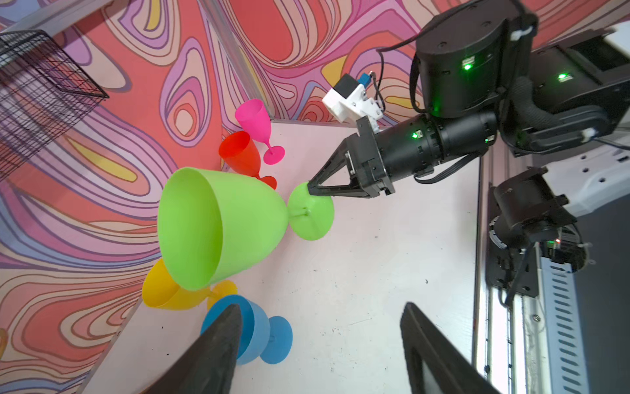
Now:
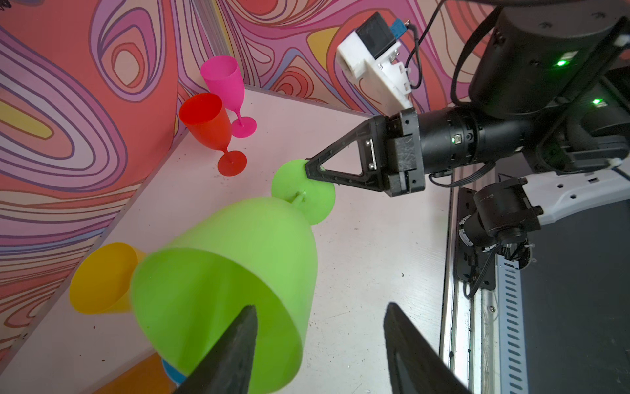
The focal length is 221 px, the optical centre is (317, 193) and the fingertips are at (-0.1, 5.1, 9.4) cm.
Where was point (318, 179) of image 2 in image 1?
[317, 194]
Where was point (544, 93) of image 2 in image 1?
[478, 86]
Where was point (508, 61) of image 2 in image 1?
[430, 76]
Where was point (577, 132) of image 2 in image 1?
[530, 114]
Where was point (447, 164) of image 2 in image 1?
[422, 162]
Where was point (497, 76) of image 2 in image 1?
[430, 88]
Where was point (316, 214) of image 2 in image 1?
[321, 226]
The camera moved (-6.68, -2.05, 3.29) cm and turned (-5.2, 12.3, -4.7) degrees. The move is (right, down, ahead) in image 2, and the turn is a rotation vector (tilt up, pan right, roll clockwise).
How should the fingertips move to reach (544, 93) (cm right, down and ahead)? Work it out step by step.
Match in image 1: (478, 86)
Lens distortion: small
With the camera's turn undone = (478, 86) rotated by (5.2, -12.3, 4.7) degrees = (427, 86)
Disparity in x = 427 − 544 = -117 px
Pixels from centre = 427 − 317 = 110 px
Depth = (focal length × move right − pixels from centre × move ahead) ÷ disparity = (221 × (-6.68) − 110 × 3.29) ÷ (-117) = (-1476.28 − 361.9) ÷ (-117) = -1838.18 ÷ (-117) = 15.7 cm
Right of the camera ≈ 16.2 cm
Down from the camera ≈ -6.7 cm
Offset = (right, down, depth) − fingertips = (16.2, -6.7, 15.7) − (-0.1, 5.1, 9.4) = (16.3, -11.8, 6.3) cm
Between the fingers? no
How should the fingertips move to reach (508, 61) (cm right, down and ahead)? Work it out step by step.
Match in image 1: (430, 76)
Lens distortion: small
With the camera's turn undone = (430, 76) rotated by (5.2, -12.3, 4.7) degrees = (389, 68)
Disparity in x = 389 − 508 = -119 px
Pixels from centre = 389 − 317 = 72 px
Depth = (focal length × move right − pixels from centre × move ahead) ÷ disparity = (221 × (-6.68) − 72 × 3.29) ÷ (-119) = (-1476.28 − 236.88) ÷ (-119) = -1713.16 ÷ (-119) = 14.4 cm
Right of the camera ≈ 12.5 cm
Down from the camera ≈ -8.0 cm
Offset = (right, down, depth) − fingertips = (12.5, -8.0, 14.4) − (-0.1, 5.1, 9.4) = (12.6, -13.1, 5.0) cm
Between the fingers? no
